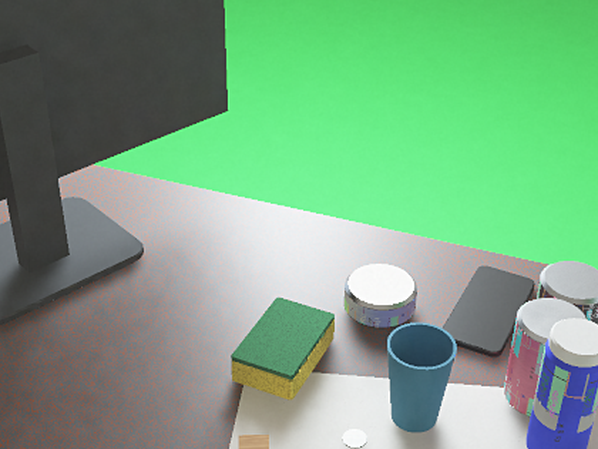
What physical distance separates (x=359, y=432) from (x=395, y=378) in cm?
7.6

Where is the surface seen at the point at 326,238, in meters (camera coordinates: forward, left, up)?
(1.302, -0.036, -0.019)

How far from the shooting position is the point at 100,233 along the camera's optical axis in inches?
50.81

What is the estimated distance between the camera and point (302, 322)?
1110mm

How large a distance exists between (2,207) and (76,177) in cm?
11.2

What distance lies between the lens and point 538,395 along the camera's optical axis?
95.6 centimetres

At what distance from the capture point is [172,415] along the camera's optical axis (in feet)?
3.427

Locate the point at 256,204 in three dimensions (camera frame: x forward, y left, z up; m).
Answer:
(1.366, 0.056, 0.027)

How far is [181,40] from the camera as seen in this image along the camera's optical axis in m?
1.257

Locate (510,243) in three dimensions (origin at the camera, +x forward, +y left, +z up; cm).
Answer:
(289.5, -61.4, -5.4)

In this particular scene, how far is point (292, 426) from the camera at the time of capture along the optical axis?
1031 millimetres

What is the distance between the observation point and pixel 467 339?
1131 millimetres

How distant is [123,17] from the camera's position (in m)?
1.184

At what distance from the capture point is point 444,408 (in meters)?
1.054
